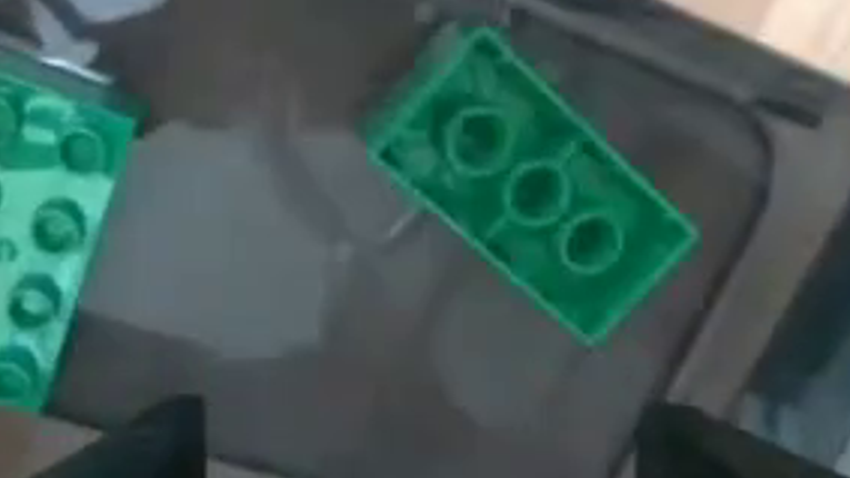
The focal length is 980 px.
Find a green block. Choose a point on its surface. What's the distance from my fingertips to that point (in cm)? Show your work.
Where the fingertips would meet: pixel (416, 453), depth ≈ 11.0 cm
Green block: pixel (482, 142), depth ≈ 19.1 cm
Forward = object depth - fingertip depth = 19.1 - 11.0 = 8.1 cm
Right of the fingertips ≈ 2.0 cm
Down from the fingertips ≈ -4.7 cm
Straight-line distance = sqrt(forward^2 + right^2 + down^2) = sqrt(8.1^2 + 2.0^2 + (-4.7)^2) = 9.6 cm
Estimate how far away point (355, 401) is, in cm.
23.4
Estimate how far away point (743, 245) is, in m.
0.23
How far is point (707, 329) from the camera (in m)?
0.24
